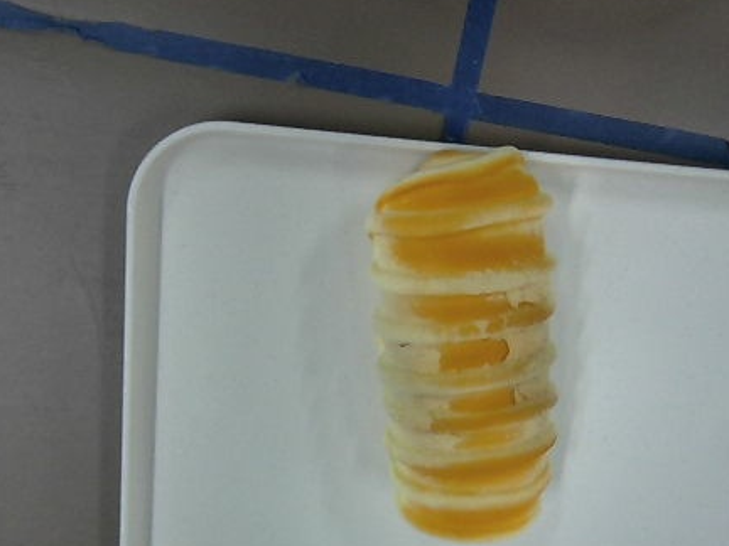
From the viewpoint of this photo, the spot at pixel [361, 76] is 29 centimeters away.
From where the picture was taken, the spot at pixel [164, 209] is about 30 centimeters away.
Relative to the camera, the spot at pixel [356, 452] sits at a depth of 32 centimeters.
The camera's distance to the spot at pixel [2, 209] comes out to 29 centimeters.
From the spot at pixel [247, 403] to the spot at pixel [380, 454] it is 6 centimeters.
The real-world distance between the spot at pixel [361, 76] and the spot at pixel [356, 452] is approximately 15 centimeters.
